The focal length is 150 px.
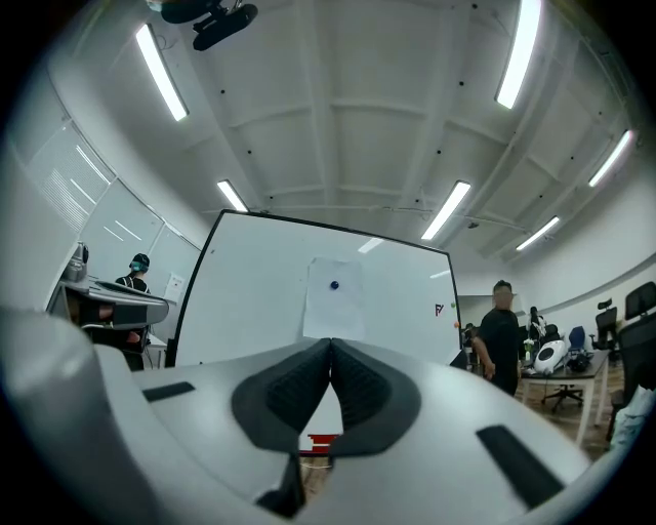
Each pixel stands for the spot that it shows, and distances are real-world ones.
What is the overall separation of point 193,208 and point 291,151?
3195mm

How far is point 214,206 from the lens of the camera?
343.7cm

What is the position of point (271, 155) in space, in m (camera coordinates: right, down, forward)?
(-1.074, -1.958, 2.423)

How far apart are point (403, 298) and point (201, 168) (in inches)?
156.76

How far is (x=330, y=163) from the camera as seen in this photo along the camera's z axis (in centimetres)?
251.2

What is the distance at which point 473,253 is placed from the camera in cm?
390.1

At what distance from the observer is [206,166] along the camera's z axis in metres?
2.325

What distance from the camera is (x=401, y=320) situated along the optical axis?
0.589 metres

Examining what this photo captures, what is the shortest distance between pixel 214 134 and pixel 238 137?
41.4 centimetres

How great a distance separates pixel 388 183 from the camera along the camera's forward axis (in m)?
2.811

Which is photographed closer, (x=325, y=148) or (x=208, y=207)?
(x=325, y=148)

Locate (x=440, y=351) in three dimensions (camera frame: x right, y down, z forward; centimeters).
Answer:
(51.0, 41.3, 56.3)

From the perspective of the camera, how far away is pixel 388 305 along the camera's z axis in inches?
23.90

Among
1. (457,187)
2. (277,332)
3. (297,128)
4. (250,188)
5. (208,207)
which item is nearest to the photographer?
(277,332)

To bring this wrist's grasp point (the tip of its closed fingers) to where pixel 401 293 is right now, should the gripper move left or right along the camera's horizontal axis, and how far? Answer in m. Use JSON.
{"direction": "right", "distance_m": 0.324}

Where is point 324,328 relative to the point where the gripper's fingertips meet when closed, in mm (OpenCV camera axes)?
(-11, 183, 412)

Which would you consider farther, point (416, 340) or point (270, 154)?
point (270, 154)

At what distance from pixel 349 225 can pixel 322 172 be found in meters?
1.725

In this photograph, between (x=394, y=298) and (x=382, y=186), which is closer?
(x=394, y=298)

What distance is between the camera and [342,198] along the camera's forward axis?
10.945ft

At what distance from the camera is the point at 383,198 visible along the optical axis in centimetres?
317.6

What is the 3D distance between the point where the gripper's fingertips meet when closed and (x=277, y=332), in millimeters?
462

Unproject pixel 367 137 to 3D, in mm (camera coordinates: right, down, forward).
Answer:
(617, -2010, 2083)

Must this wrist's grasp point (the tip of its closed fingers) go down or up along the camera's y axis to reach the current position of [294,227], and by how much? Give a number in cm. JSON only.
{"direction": "up", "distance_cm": 20.9}

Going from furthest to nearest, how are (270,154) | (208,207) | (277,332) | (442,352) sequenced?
(208,207) > (270,154) > (442,352) > (277,332)

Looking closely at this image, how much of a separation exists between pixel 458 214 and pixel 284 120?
3.854m

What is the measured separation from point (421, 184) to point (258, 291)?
10.597 ft
